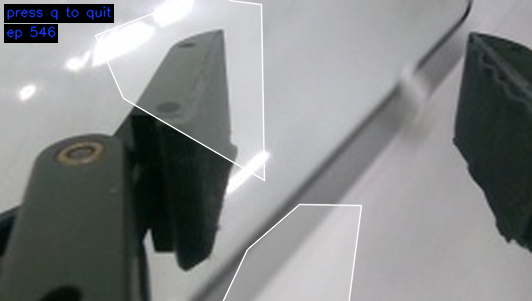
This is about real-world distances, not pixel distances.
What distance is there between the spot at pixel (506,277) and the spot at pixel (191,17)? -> 187 mm
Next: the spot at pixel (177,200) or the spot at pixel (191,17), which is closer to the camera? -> The spot at pixel (177,200)
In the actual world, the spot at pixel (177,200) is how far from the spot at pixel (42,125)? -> 107 mm
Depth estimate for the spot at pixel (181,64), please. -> 98 mm
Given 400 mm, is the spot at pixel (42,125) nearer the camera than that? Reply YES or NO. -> YES
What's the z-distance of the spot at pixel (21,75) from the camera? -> 172 mm
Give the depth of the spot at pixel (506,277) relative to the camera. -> 227 mm
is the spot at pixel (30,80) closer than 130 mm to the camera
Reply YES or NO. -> NO
